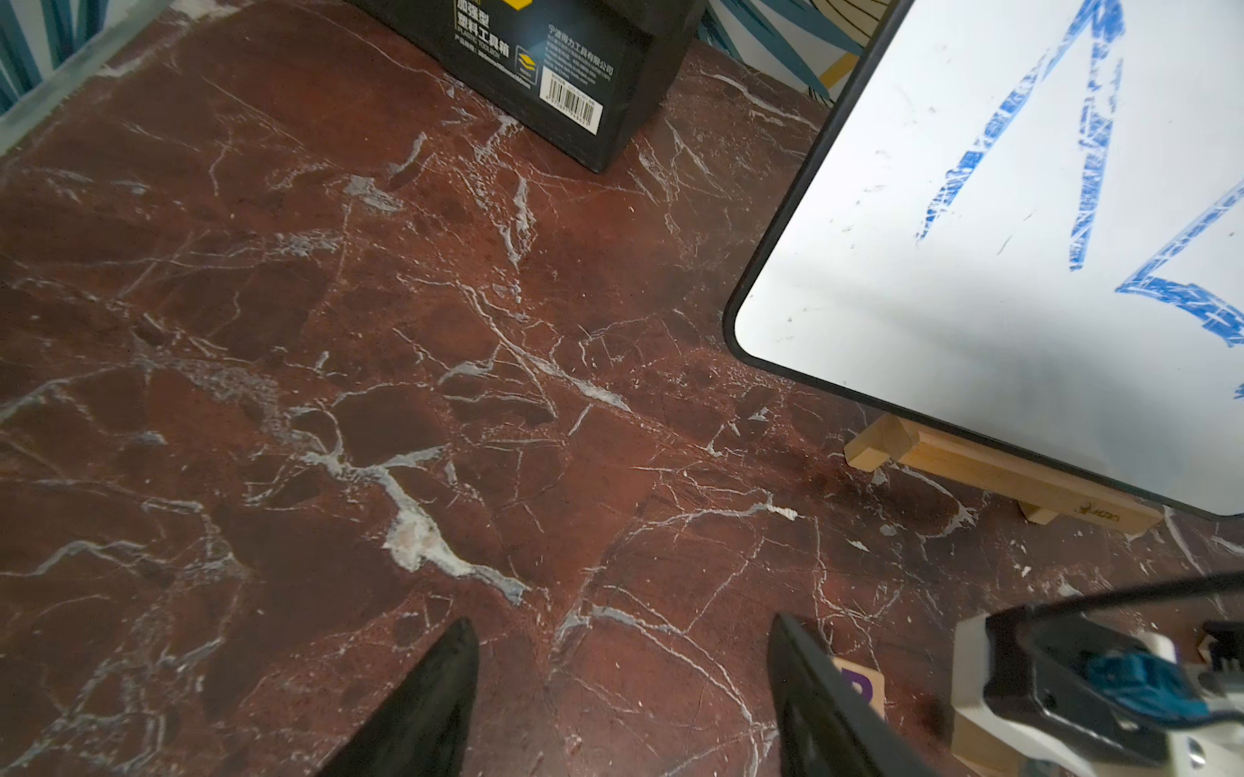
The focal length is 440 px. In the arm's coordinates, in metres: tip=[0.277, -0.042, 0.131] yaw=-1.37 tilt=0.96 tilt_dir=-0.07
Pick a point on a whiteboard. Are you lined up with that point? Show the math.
Whiteboard: pixel (995, 276)
Spot straight below the gripper: (528, 618)
Gap right in the picture ≈ 0.176 m
Gap up in the picture ≈ 0.129 m
Picture right, in the arm's axes = (cos(yaw), sin(yaw)) = (cos(-1.37), sin(-1.37)) = (0.199, -0.980)
Picture up, in the arm's axes = (-sin(yaw), cos(yaw)) = (0.980, 0.199)
Move = gap right × picture right + gap up × picture up = 0.176 × (0.199, -0.980) + 0.129 × (0.980, 0.199) = (0.161, -0.147) m
Goal = tip + move = (0.277, -0.042) + (0.161, -0.147) = (0.438, -0.189) m
Length of the move = √(0.161² + (-0.147)²) = 0.218 m
Lined up (within 0.02 m)? 0.218 ≥ 0.02, so no
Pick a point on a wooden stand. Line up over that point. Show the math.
Wooden stand: pixel (1051, 492)
Spot straight below the gripper: (528, 618)
Gap right in the picture ≈ 0.288 m
Gap up in the picture ≈ 0.059 m
Picture right, in the arm's axes = (cos(yaw), sin(yaw)) = (cos(-1.37), sin(-1.37)) = (0.199, -0.980)
Picture up, in the arm's axes = (-sin(yaw), cos(yaw)) = (0.980, 0.199)
Move = gap right × picture right + gap up × picture up = 0.288 × (0.199, -0.980) + 0.059 × (0.980, 0.199) = (0.115, -0.270) m
Goal = tip + move = (0.277, -0.042) + (0.115, -0.270) = (0.392, -0.312) m
Length of the move = √(0.115² + (-0.270)²) = 0.293 m
Already lined up (within 0.02 m)? 0.293 ≥ 0.02, so no
